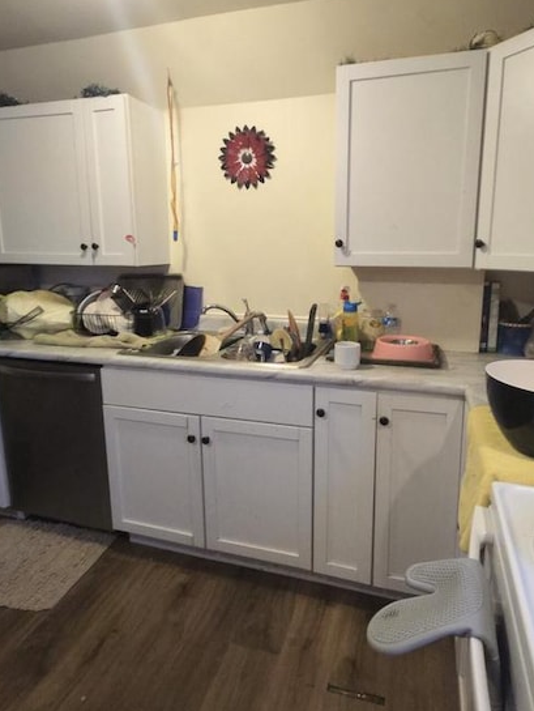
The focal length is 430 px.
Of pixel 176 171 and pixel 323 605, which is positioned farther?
pixel 176 171

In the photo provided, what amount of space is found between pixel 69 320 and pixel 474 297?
1932 millimetres

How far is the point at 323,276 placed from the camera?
6.98 ft

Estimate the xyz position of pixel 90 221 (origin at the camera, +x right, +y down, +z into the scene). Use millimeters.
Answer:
(-872, -679, 2148)

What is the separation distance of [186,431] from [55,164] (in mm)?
1485

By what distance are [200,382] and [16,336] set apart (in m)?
1.15

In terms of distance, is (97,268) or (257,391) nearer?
(257,391)

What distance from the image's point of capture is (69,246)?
2226mm

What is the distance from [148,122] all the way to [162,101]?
0.16 m

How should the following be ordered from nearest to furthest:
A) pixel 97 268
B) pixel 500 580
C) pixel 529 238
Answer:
pixel 500 580 < pixel 529 238 < pixel 97 268

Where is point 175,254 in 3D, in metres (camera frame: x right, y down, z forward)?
(-0.50, -0.57, 2.37)

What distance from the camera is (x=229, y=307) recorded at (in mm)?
2345

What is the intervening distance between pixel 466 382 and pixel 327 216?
3.47 feet

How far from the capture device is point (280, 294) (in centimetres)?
224

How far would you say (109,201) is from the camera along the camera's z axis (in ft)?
6.86

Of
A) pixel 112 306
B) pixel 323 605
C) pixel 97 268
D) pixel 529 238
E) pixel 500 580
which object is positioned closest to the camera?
pixel 500 580

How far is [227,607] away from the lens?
1.76 metres

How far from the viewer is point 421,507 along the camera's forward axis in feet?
5.22

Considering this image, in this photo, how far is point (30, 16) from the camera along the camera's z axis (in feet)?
6.08

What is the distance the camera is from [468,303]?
6.17 feet

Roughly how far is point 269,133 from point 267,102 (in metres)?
0.14

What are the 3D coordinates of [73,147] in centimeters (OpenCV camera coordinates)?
(-93, -102, 208)

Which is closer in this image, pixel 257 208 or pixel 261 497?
pixel 261 497
